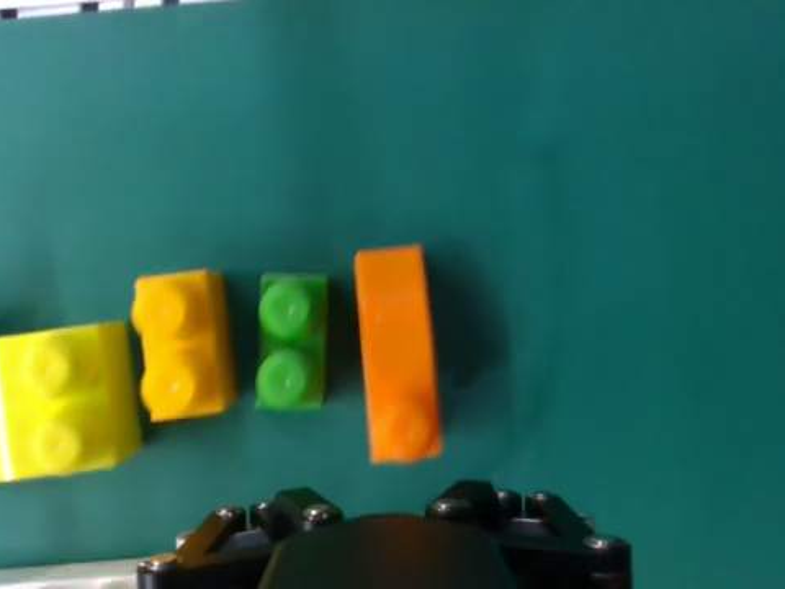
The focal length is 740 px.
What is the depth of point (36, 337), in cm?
32.6
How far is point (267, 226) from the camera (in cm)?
36.8
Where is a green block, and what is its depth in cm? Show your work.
Location: (293, 300)
Edge pixels: (290, 410), (293, 276)
Size in pixels = sqrt((293 - 290)^2 + (410 - 276)^2) = 134 px
Physical size ≈ 6.1 cm
Depth = focal length * physical size / size in pixels = 740 * 6.1 / 134 = 33.7 cm
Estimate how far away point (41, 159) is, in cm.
36.3
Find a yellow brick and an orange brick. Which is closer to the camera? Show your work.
Yellow brick: at (53, 375), depth ≈ 30.9 cm
Orange brick: at (388, 269), depth ≈ 34.4 cm
Compare the depths: 30.9 < 34.4
Answer: yellow brick
